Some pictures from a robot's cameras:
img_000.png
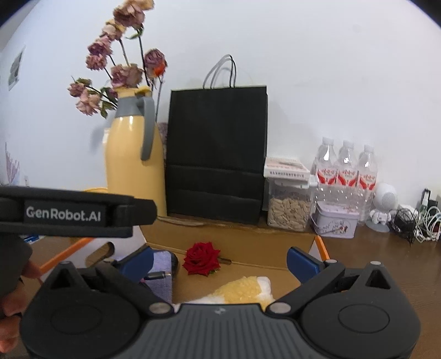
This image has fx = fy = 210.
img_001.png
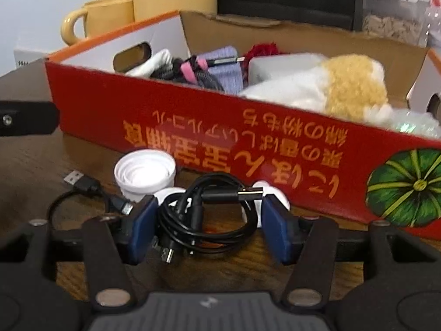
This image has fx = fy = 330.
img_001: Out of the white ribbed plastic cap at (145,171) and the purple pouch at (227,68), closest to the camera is the white ribbed plastic cap.
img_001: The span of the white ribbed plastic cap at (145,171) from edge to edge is 0.042 m.
